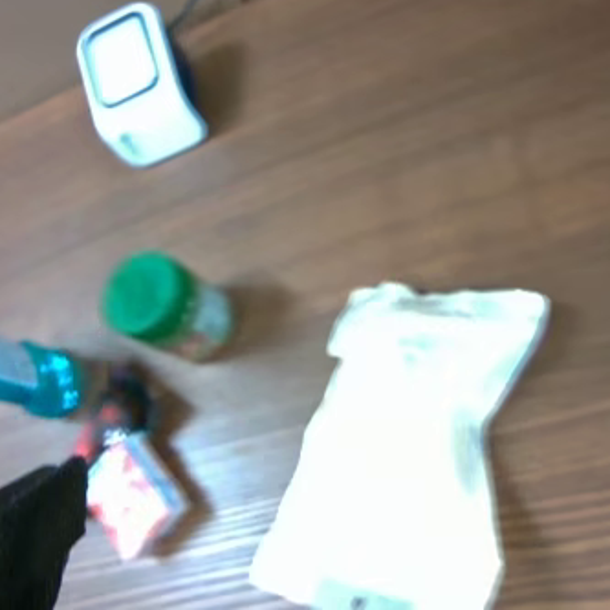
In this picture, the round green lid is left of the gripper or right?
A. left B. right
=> A.
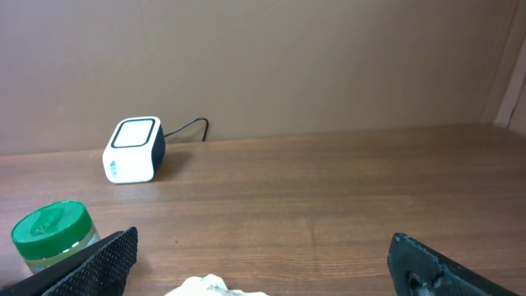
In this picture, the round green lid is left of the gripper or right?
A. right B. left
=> B.
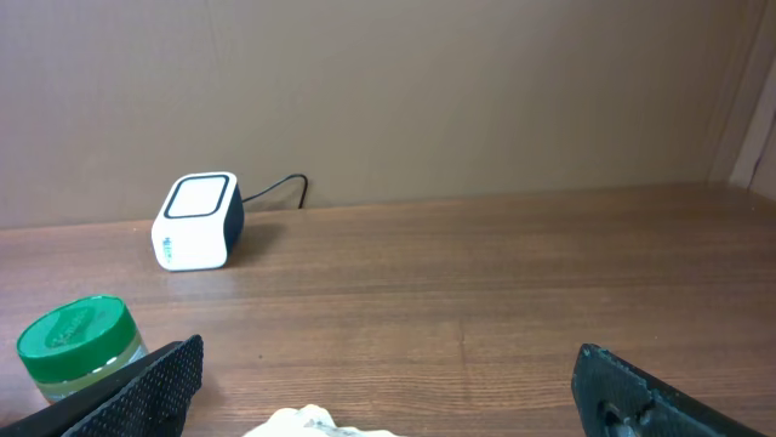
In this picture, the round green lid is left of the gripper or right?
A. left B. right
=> A.
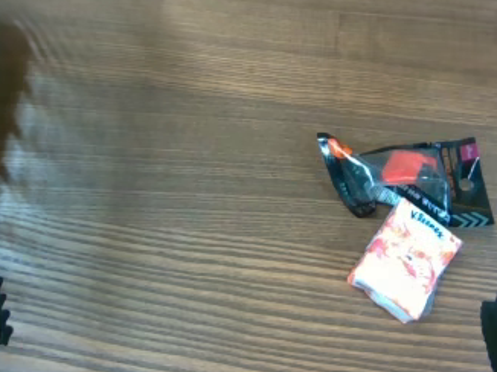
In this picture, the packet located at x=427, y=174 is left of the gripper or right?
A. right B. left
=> A.
